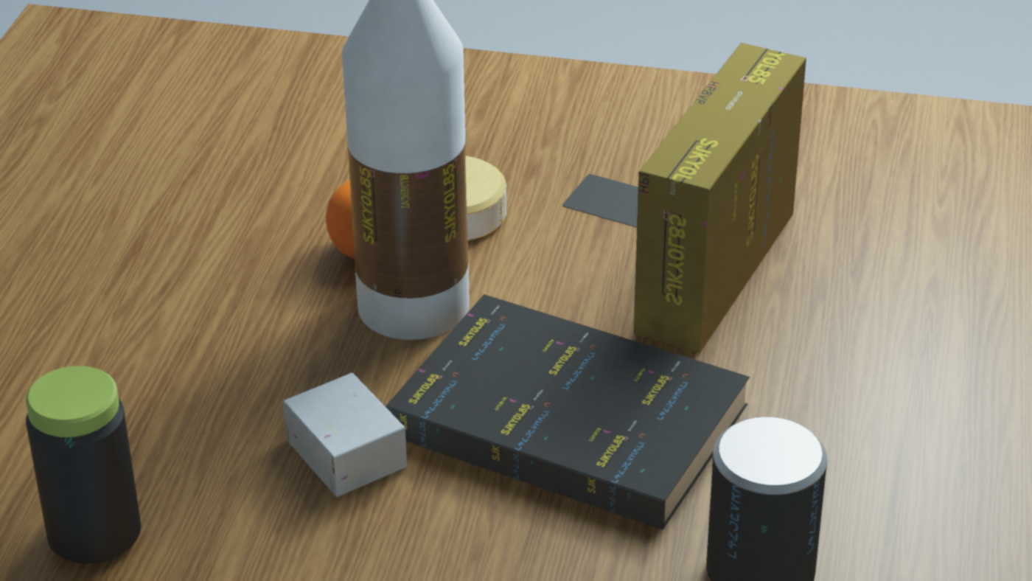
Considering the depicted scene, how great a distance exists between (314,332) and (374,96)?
8.90 inches

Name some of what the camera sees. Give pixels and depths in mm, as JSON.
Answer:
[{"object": "box", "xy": [717, 196], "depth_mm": 1611}, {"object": "jar", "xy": [82, 464], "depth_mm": 1439}]

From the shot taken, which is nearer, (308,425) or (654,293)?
(308,425)

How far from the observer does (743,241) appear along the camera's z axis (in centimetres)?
170.8

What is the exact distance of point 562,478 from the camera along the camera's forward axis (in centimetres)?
154.3

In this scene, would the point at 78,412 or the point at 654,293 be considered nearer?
the point at 78,412

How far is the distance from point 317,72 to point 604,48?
1564mm

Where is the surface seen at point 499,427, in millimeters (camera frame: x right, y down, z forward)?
(-12, 98, 1570)

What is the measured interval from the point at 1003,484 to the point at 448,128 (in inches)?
18.62

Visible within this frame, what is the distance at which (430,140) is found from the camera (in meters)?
1.591

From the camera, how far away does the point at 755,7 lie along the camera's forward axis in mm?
3635

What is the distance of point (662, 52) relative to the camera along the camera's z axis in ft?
11.546

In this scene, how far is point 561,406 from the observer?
1.588 metres

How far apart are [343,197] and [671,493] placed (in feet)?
1.295

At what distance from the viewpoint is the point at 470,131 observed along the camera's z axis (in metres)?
1.932

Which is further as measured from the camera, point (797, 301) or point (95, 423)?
point (797, 301)

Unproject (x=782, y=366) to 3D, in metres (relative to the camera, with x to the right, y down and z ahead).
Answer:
(0.203, 0.058, 1.666)

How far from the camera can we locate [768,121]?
1.683 metres
